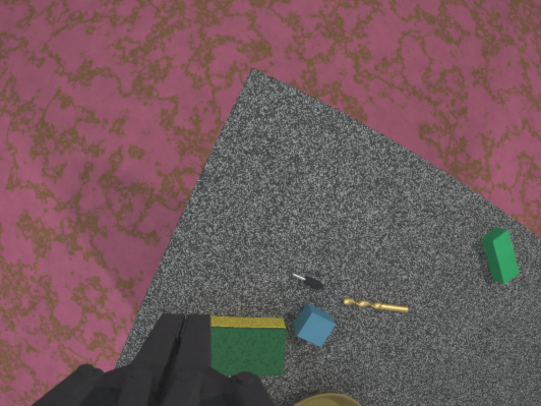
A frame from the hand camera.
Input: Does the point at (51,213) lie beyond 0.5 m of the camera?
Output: yes
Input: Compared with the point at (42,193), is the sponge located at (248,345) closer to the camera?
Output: yes
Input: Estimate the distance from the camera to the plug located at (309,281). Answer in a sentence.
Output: Relative to the camera, the plug located at (309,281) sits at a depth of 0.440 m.
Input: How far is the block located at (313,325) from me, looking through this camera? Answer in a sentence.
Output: From the viewpoint of this photo, the block located at (313,325) is 0.420 m away.
